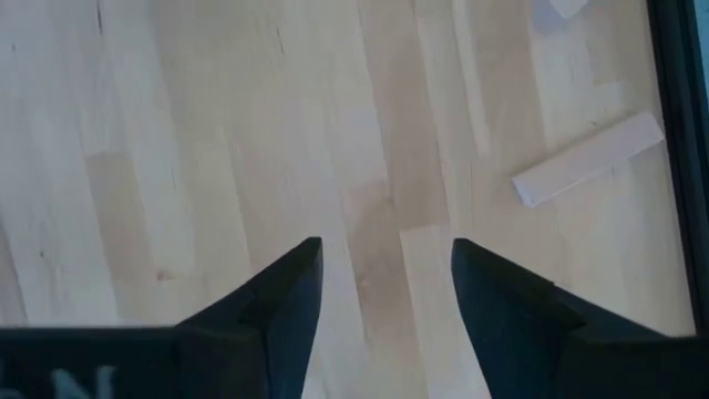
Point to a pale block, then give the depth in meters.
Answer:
(587, 159), 0.313 meters

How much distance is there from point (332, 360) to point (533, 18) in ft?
1.18

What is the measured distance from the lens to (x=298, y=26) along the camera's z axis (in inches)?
12.77

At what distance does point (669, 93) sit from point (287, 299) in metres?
0.38

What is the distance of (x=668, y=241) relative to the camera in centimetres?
31.6

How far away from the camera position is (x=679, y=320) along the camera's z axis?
12.57 inches

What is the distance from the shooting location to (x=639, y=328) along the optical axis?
0.06 metres

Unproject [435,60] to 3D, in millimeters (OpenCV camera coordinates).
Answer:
(73, -125, 319)

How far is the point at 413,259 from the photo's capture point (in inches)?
13.03

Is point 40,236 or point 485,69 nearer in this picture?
point 485,69

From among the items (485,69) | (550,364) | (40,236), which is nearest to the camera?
(550,364)

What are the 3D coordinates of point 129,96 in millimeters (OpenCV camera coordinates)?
(-212, -98, 337)

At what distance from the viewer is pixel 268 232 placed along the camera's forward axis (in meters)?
0.34

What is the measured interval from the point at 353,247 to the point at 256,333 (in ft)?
0.91

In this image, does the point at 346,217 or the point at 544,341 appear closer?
the point at 544,341

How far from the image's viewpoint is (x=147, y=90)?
335mm

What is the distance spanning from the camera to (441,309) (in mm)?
332

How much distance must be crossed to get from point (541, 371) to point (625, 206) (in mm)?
328
